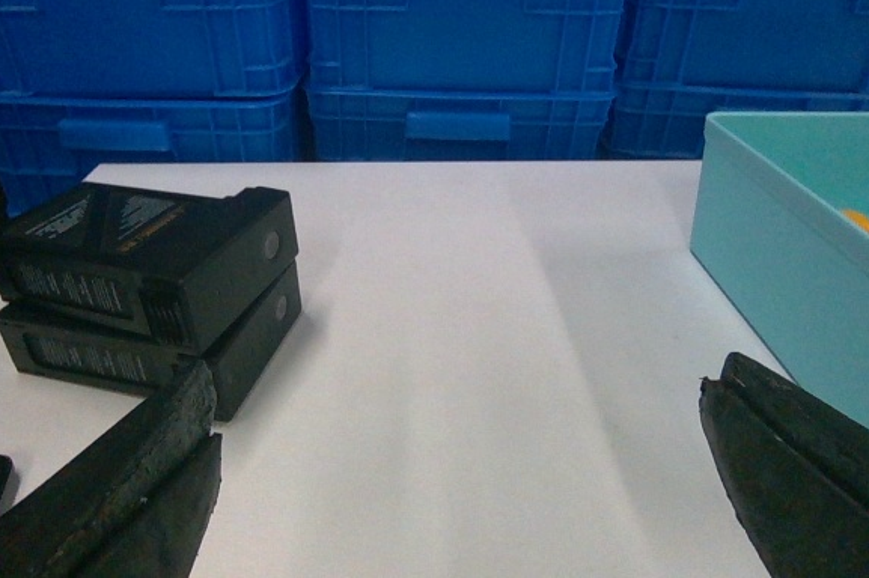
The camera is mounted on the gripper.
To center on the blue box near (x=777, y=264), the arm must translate right.
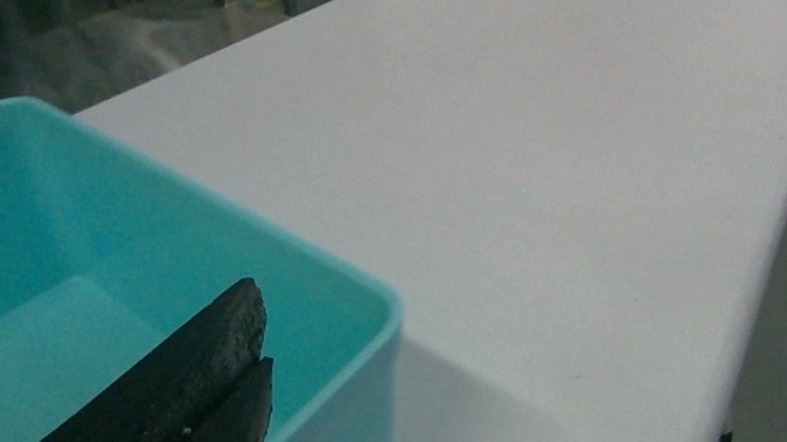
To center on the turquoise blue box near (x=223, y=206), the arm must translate left.
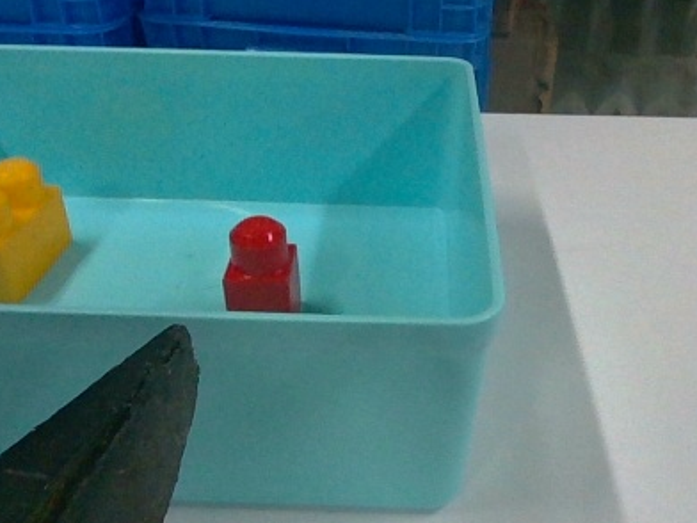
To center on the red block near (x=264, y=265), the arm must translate left.
